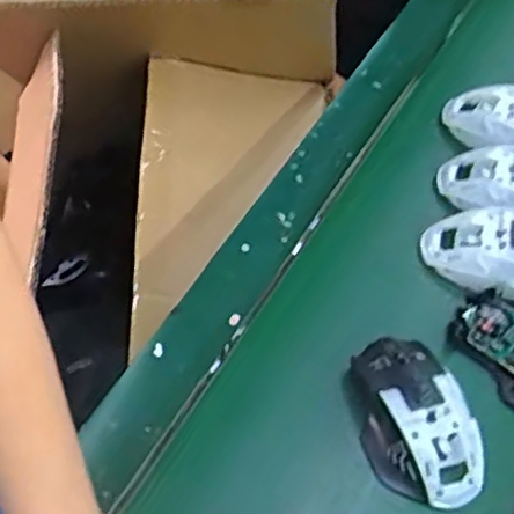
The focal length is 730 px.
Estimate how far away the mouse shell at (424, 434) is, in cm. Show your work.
Edges: (375, 340), (458, 509)
Actual size ≈ 12.5 cm
Apparent size = √((458 - 375)² + (509 - 340)²) = 188 px
Depth = focal length × actual size / apparent size = 730 × 12.5 / 188 = 48.5 cm
